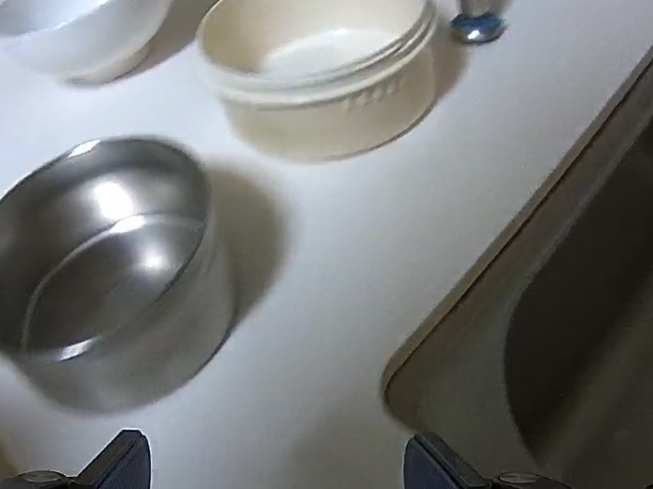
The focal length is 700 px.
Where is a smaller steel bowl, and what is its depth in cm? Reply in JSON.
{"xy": [94, 276], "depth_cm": 31.9}
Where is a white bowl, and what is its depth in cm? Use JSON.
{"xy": [84, 20], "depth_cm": 36.2}
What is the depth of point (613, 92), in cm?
31.2
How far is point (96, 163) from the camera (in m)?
0.303
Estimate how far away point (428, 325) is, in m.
0.260
